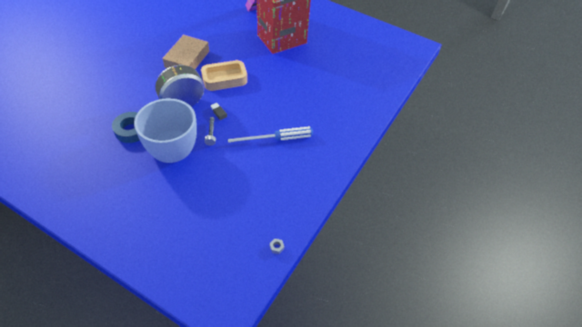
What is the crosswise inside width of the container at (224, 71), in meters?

About 0.037 m

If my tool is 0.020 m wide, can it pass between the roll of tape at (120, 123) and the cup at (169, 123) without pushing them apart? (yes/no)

No

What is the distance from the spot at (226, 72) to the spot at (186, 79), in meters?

About 0.133 m

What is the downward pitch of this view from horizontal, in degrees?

About 52°

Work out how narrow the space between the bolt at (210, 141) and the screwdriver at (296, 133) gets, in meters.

About 0.021 m

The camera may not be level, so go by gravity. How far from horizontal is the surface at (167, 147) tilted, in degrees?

About 87°

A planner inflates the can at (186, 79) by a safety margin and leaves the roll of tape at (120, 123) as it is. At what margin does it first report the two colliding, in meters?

About 0.038 m

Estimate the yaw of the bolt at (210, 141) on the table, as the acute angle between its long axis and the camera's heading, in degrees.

About 6°

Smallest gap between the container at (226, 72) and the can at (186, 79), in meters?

About 0.019 m

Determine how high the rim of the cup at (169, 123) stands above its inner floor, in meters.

About 0.065 m

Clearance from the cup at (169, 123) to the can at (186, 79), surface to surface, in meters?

About 0.025 m

